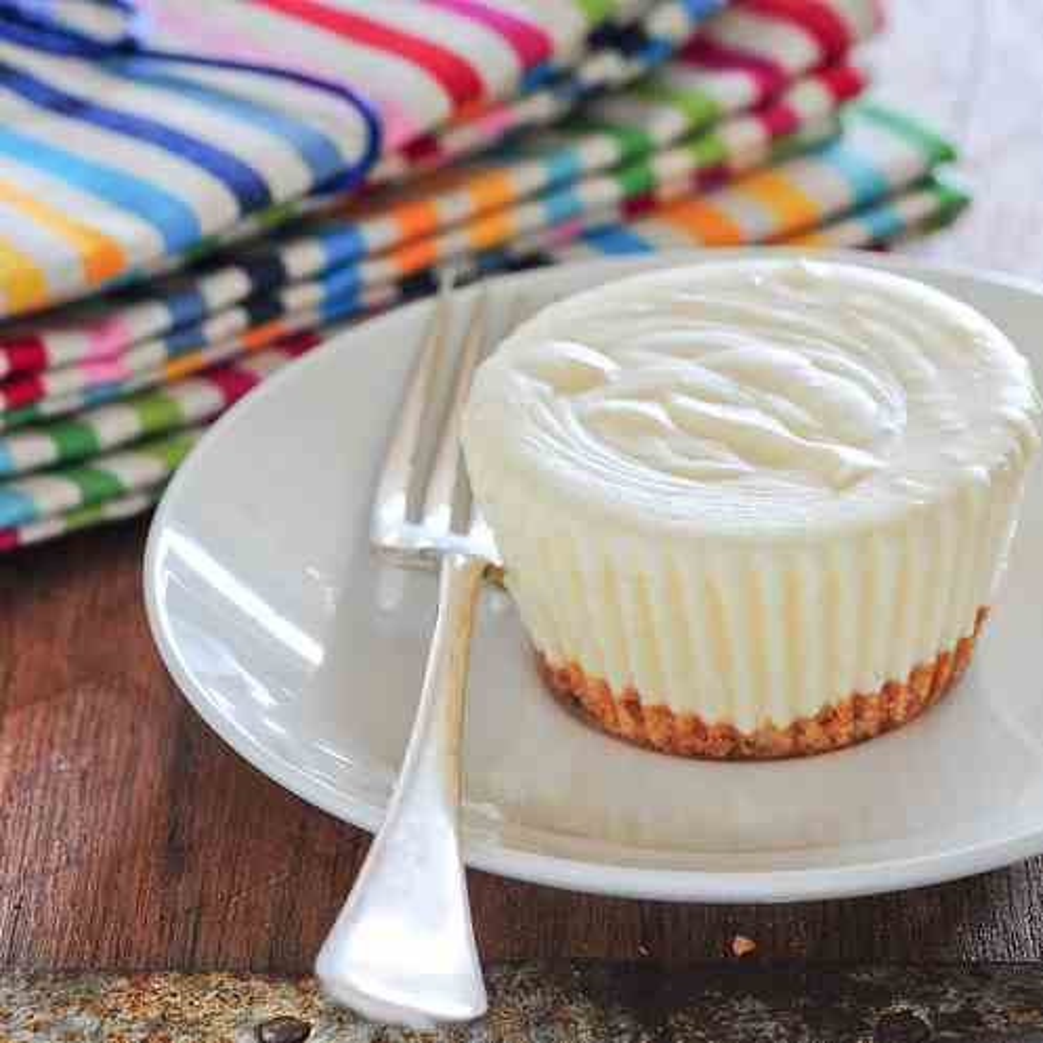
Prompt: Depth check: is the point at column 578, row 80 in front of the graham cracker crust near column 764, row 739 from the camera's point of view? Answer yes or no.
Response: No

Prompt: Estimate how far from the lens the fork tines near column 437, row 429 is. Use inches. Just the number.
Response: 18.6

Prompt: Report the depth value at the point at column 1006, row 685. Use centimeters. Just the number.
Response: 42.8

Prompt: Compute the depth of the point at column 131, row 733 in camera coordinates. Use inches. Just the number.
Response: 17.7

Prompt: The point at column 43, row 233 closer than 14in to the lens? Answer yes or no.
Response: No

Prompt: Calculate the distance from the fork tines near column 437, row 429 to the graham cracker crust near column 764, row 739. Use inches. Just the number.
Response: 3.3

